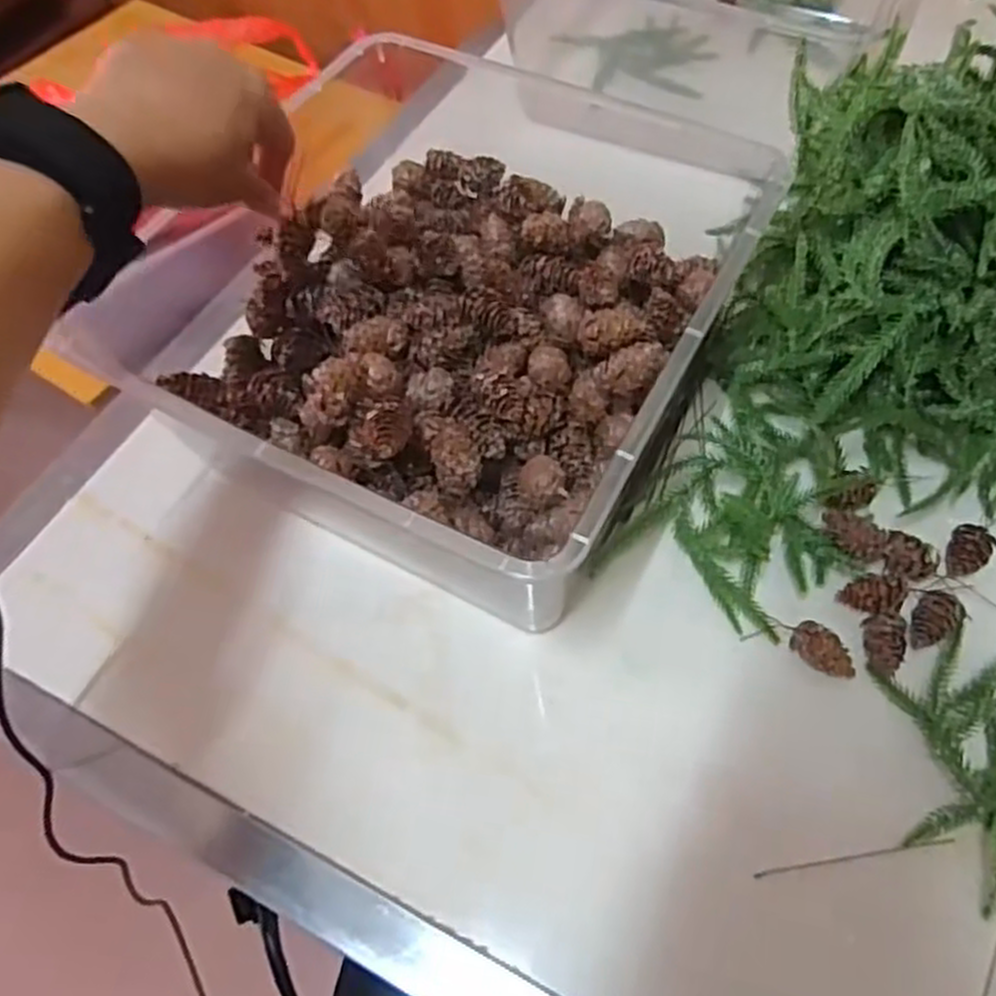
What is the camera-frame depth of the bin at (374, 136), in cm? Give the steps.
Edges: (52, 334), (570, 605)
Physical span across the line of sight ≈ 35.2 cm
Span in pixels = √((570 − 52)² + (605 − 334)²) = 585 px
Focal length ≈ 780 px
Depth = focal length × physical span ÷ span in pixels = 780 × 35.2 ÷ 585 = 46.9 cm
